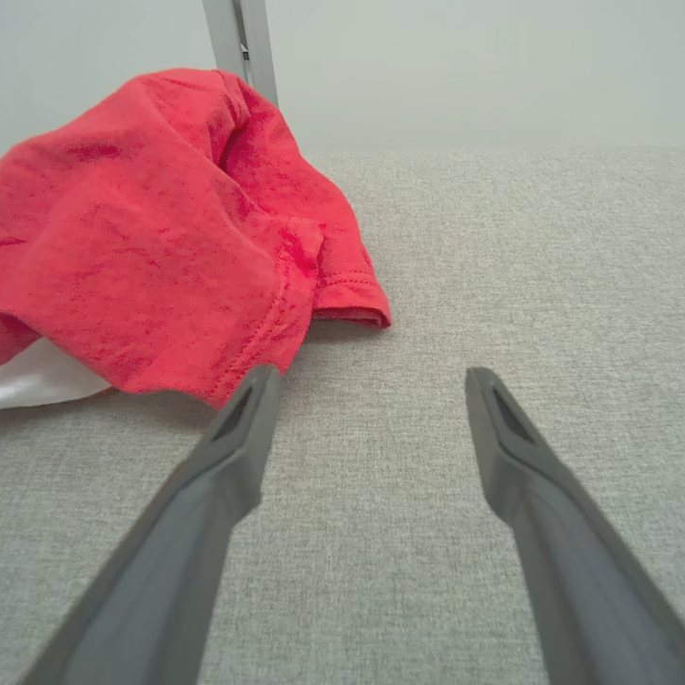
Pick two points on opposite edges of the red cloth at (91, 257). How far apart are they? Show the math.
True size ~ 10.8 cm
Opposite edges: (35, 137), (154, 390)
Size in the image = sqrt((154 - 35)**2 + (390 - 137)**2) = 280 px
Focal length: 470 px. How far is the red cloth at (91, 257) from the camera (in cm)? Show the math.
Distance from the camera = focal length * true size / size in the image = 470 * 10.8 / 280 = 18.1 cm
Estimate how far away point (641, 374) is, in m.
0.202
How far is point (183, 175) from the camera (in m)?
0.173
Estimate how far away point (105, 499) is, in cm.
17.0
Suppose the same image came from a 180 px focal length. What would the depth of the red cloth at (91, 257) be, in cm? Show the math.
Distance from the camera = focal length * true size / size in the image = 180 * 10.8 / 280 = 6.9 cm
